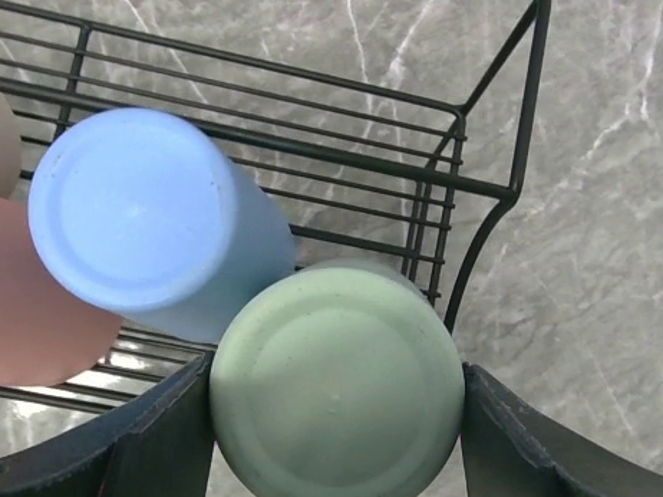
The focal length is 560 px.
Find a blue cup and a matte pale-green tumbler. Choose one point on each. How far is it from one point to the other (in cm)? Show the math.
Blue cup: at (152, 227), depth ≈ 16.1 cm
Matte pale-green tumbler: at (336, 374), depth ≈ 12.8 cm
Gap across the image ≈ 6.7 cm
Depth gap = 16.1 − 12.8 = 3.3 cm
Total distance = √(gap across the image² + depth gap²) = √(6.7² + 3.3²) = 7.5 cm
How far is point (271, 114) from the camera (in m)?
0.44
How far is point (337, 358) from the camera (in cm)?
12.8
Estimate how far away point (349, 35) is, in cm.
45.4
